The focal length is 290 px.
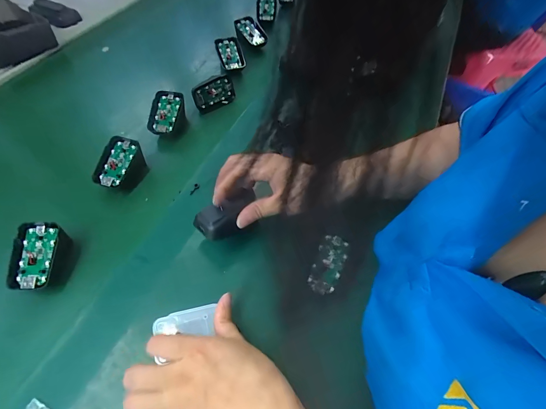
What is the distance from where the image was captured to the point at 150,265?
330 millimetres

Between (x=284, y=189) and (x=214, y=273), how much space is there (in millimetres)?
123

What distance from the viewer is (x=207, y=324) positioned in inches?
11.75

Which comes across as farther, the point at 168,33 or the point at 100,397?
the point at 168,33

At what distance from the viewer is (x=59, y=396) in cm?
25.4

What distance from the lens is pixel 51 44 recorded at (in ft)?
1.719

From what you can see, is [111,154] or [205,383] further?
[111,154]

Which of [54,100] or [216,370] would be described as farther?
[54,100]

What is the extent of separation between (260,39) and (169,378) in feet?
1.914

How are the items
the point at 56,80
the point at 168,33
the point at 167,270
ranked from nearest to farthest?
1. the point at 167,270
2. the point at 56,80
3. the point at 168,33

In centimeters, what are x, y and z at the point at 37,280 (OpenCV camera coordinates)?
(-24.4, 7.9, 30.1)

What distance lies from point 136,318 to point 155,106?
11.76 inches

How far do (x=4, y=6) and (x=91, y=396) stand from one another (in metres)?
0.708

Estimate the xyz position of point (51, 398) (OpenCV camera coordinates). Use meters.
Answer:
(-0.191, 0.168, 0.252)

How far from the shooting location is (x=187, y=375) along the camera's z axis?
8.71 inches

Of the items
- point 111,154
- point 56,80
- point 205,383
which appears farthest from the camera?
point 56,80

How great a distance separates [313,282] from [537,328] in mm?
192

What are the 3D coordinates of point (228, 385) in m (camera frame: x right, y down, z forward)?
(-0.033, 0.135, 0.217)

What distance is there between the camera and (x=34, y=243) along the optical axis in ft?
1.023

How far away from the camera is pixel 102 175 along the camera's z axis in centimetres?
37.7

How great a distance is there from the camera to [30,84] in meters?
0.536

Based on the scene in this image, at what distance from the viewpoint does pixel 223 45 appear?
531 millimetres

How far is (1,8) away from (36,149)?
0.265 metres
